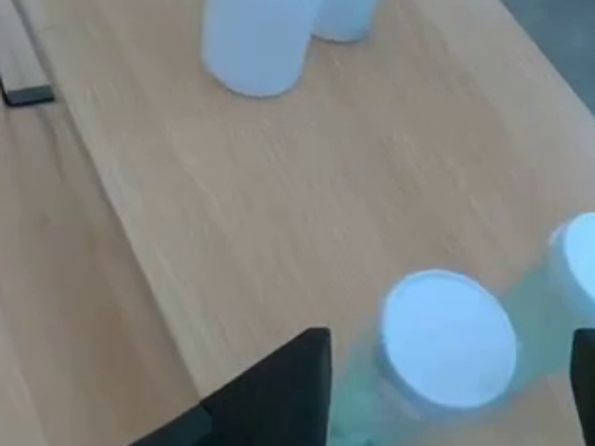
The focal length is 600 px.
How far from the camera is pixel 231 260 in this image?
0.558ft

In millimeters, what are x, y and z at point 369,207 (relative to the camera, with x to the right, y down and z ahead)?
(23, -5, 190)

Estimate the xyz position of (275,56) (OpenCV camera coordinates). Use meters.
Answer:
(-0.006, -0.052, 0.195)

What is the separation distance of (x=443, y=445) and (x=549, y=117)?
14.8 centimetres

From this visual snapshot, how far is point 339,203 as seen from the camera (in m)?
0.189

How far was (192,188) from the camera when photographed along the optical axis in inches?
7.13

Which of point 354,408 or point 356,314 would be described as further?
point 356,314

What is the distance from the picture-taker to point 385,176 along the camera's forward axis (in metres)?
0.199

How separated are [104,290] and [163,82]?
0.491 feet

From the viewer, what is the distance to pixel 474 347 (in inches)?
3.94

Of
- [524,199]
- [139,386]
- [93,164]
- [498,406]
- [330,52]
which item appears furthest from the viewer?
[139,386]

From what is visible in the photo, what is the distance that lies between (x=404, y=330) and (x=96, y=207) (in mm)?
274

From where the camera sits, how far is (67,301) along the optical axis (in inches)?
12.22

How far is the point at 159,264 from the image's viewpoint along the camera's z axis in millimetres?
166

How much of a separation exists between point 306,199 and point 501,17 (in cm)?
14.7

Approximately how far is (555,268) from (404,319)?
4.2cm

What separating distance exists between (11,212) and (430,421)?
0.287 m

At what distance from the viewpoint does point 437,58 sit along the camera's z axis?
0.239m

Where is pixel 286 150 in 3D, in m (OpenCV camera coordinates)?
(-0.003, -0.023, 0.196)

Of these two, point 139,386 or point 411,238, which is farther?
point 139,386

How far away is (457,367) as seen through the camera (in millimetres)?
98

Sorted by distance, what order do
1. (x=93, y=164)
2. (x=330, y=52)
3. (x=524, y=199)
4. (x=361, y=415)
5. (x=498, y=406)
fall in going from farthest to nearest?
(x=330, y=52), (x=524, y=199), (x=93, y=164), (x=498, y=406), (x=361, y=415)

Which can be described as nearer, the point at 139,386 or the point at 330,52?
the point at 330,52
